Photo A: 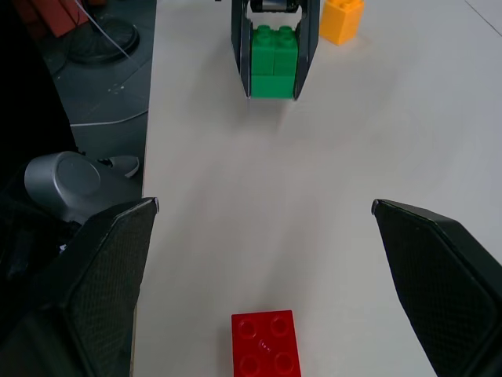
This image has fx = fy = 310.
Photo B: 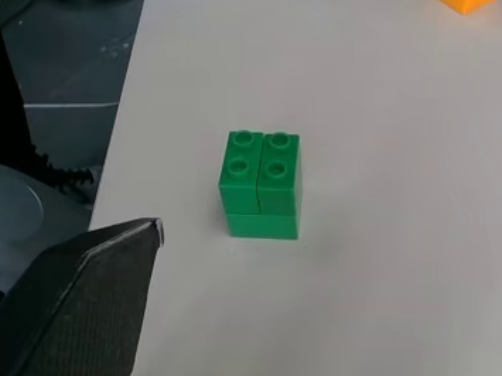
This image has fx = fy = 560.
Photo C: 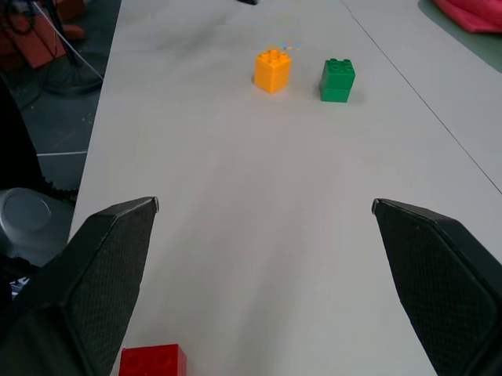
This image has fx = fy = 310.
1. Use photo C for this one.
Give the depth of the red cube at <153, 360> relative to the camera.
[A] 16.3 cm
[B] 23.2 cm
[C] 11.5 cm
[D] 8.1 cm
A
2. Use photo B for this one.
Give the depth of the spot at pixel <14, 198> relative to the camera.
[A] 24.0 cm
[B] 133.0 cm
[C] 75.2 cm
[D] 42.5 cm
D
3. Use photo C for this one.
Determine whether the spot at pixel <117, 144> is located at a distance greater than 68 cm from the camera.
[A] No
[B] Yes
A
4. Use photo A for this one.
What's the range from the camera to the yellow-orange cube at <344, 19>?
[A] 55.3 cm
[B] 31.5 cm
B
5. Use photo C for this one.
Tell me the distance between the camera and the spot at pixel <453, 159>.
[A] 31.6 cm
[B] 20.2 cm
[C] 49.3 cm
A
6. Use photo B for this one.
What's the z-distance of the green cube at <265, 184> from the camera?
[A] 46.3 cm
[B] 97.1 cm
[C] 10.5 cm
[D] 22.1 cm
D
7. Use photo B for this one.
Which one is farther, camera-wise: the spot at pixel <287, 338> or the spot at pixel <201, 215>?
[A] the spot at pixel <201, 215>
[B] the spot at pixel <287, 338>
A
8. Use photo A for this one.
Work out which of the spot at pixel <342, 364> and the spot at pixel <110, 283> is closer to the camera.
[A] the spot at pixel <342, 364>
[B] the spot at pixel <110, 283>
B
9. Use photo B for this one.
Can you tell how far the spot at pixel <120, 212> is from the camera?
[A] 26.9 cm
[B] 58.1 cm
A
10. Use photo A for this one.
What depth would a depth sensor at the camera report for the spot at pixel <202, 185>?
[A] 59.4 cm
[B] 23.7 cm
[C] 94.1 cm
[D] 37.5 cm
B
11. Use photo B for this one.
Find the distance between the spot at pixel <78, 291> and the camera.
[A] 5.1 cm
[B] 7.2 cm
B
